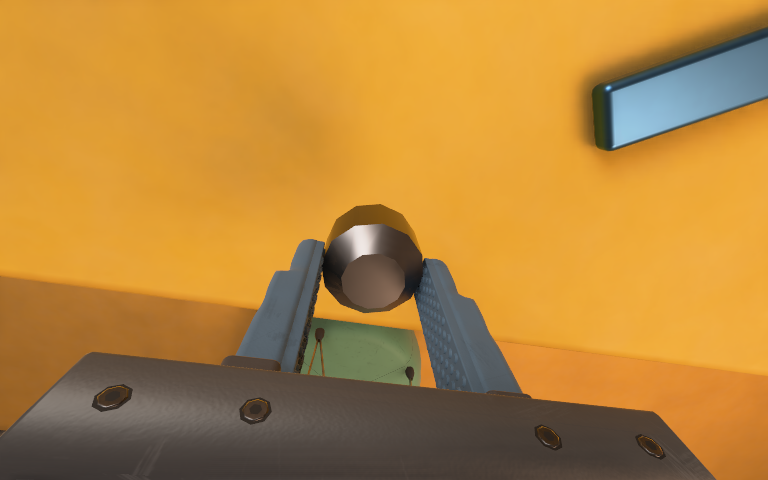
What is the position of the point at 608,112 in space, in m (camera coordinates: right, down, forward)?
(0.128, -0.073, 0.194)

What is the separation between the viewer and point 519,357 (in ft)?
4.46

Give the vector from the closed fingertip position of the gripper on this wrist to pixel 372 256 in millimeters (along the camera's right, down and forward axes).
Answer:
(1, -7, -20)

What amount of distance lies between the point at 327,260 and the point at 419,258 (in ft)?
0.12

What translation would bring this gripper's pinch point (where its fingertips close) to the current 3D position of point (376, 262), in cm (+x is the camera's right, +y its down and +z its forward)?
(0.3, -0.4, -1.9)

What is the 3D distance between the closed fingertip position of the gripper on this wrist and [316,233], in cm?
9.0

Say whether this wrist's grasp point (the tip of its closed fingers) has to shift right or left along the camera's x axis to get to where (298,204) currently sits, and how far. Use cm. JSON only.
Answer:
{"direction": "left", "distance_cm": 5.0}

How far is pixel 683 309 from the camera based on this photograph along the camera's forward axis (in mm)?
276

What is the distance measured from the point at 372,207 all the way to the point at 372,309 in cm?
4.6

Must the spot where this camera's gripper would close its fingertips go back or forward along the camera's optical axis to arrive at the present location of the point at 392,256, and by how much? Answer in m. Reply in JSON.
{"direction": "back", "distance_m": 0.019}

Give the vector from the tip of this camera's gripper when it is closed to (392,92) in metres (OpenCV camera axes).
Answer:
(0.011, -0.098, 0.045)

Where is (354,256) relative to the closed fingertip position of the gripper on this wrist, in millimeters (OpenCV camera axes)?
(-6, -6, -20)

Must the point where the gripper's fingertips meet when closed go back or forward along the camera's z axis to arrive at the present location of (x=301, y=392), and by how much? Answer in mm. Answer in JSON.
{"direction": "back", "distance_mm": 94}

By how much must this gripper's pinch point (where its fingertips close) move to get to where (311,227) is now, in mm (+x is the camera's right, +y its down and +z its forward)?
(-43, -21, 77)

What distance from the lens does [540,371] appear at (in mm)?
1399

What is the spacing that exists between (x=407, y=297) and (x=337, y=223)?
0.149 ft

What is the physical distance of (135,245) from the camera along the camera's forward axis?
0.744ft

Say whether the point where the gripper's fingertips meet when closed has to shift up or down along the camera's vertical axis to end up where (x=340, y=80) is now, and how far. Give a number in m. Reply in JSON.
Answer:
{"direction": "up", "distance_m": 0.103}

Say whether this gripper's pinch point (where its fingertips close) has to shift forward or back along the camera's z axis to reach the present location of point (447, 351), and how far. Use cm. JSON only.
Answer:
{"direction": "back", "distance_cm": 4.9}

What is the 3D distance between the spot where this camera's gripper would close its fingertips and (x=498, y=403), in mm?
93
